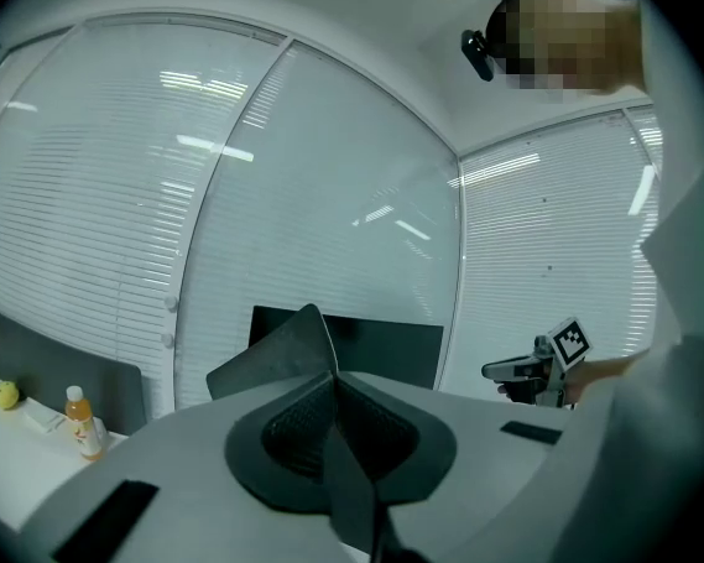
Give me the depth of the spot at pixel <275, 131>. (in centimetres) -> 46.1 cm
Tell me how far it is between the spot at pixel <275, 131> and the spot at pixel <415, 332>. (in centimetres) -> 75.0 cm
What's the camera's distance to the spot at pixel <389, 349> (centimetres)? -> 47.3 cm
